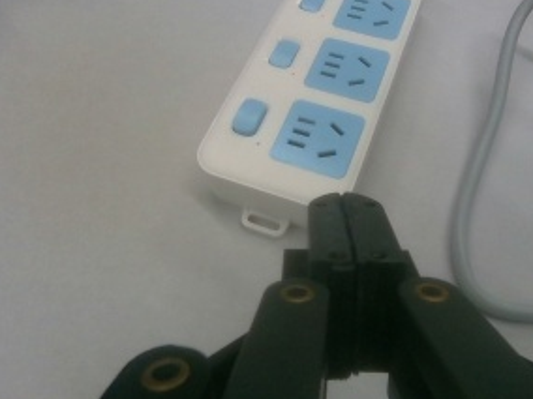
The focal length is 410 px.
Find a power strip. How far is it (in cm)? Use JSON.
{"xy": [284, 145], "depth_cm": 17.7}
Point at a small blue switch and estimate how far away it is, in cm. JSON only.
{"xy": [252, 111], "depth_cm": 18.3}
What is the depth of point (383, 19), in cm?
20.9
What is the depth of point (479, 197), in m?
0.196
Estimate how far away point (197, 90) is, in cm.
22.9
